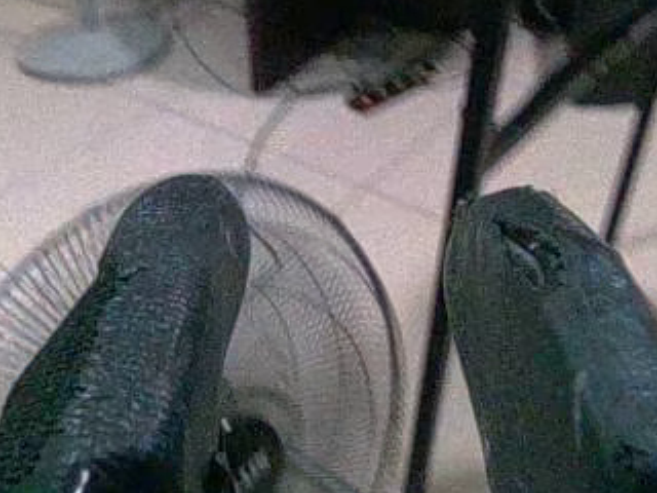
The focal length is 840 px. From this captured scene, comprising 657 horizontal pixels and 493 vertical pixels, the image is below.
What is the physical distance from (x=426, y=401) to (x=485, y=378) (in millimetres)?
778

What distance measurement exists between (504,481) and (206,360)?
0.032 m

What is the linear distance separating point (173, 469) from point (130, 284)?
1.9cm

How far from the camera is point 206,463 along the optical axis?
0.071 metres

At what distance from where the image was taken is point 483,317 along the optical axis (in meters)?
0.089

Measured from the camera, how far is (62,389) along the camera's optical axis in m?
0.064

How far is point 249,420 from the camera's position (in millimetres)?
638

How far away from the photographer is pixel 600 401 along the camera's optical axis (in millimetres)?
64

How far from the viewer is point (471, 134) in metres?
0.671

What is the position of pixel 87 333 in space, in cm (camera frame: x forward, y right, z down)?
(6.9, -2.0, 0.7)

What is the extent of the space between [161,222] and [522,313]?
0.035 meters

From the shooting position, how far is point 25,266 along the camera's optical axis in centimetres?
51.9

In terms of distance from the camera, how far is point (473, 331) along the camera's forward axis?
94mm

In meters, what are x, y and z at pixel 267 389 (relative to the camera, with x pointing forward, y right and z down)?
(0.653, -0.047, 0.108)

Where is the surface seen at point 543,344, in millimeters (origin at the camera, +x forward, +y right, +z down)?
(72, 18, 8)

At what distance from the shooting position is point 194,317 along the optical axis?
0.229 ft
